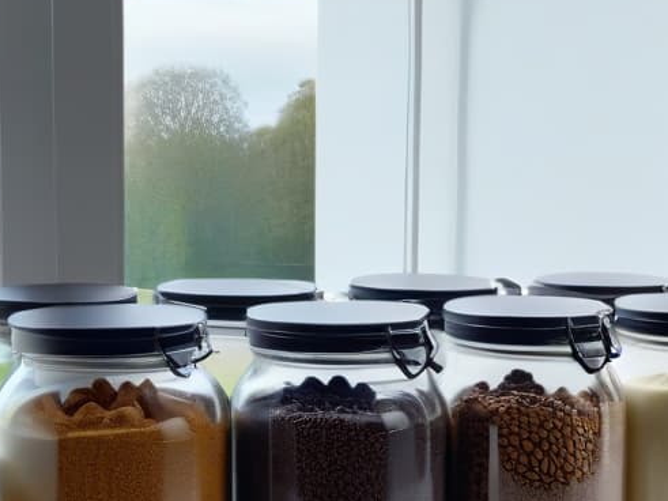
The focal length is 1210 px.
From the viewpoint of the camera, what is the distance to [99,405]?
0.78 m

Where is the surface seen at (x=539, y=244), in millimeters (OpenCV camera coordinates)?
(331, -11, 1931)

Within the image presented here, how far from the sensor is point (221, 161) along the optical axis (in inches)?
74.7

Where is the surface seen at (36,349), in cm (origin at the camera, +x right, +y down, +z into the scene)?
(-19, 6, 79)

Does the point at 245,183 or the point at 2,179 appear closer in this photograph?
the point at 2,179

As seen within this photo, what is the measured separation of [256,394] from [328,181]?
134 cm

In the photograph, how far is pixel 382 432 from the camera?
31.4 inches

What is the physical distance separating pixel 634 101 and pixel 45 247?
2.73 feet

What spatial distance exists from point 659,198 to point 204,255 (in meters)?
0.69

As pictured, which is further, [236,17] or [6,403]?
[236,17]

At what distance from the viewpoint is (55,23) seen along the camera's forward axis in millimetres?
1407

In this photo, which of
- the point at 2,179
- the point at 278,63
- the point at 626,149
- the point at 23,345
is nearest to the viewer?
the point at 23,345

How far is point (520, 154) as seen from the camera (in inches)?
78.4

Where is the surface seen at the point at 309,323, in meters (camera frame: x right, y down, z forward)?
(-0.02, 0.05, 0.80)

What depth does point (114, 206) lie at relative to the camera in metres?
1.42

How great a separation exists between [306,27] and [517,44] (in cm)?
36

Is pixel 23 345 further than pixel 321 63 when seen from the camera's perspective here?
No

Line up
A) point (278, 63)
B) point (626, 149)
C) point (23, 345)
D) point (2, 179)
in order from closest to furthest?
1. point (23, 345)
2. point (2, 179)
3. point (626, 149)
4. point (278, 63)

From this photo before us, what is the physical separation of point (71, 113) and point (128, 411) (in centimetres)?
71

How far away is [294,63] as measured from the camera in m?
2.06

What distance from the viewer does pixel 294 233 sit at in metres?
2.05

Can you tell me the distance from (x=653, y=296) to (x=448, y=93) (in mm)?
1242

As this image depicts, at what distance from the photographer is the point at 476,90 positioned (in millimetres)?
2110
